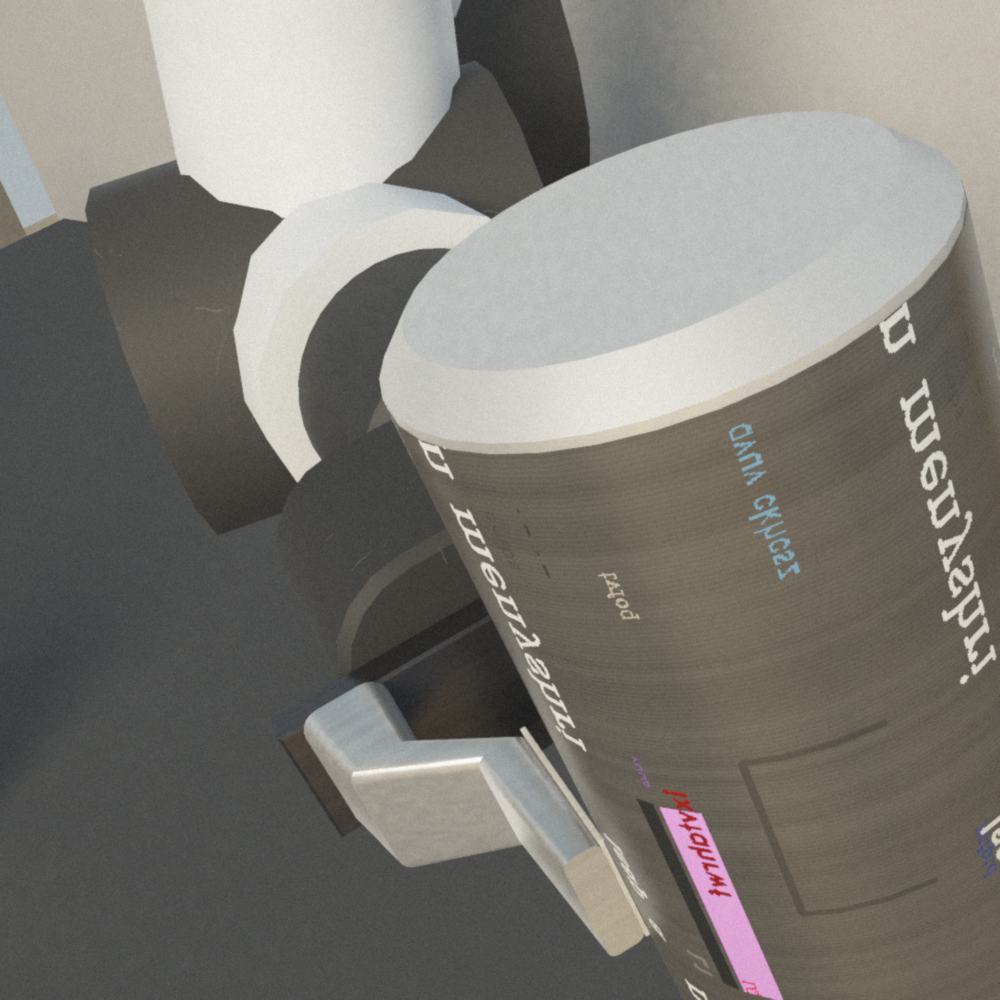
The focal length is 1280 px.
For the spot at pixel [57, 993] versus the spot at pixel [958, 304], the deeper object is the spot at pixel [57, 993].
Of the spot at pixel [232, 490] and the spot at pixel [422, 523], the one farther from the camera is the spot at pixel [232, 490].
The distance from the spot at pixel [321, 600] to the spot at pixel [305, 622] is 0.330 m.
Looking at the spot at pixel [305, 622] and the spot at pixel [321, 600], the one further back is the spot at pixel [305, 622].
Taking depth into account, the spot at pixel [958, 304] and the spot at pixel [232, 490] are 0.232 m apart.
